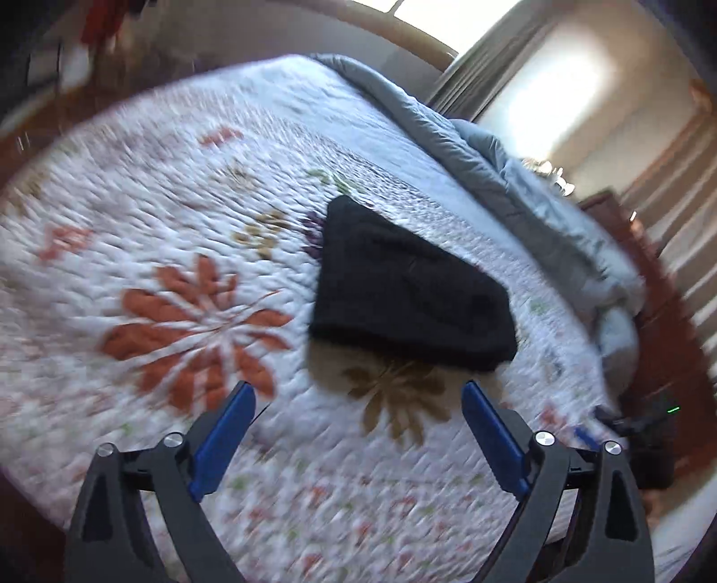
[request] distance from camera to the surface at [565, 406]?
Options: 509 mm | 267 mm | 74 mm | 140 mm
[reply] 509 mm
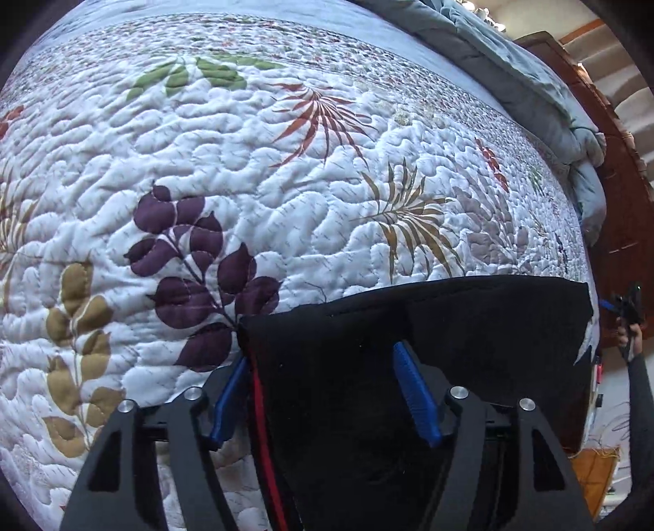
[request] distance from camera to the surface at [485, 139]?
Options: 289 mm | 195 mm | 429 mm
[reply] 289 mm
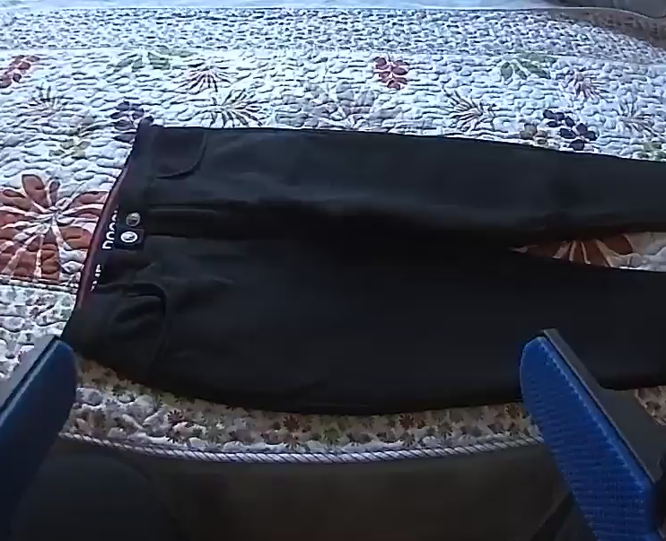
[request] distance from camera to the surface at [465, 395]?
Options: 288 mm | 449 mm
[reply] 449 mm
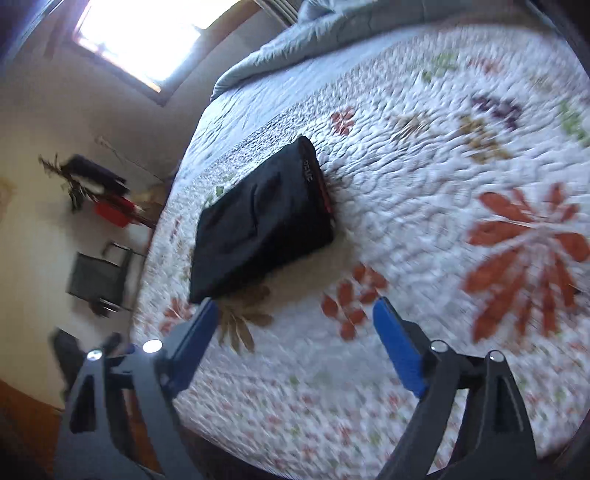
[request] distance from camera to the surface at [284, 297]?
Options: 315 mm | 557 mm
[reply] 315 mm
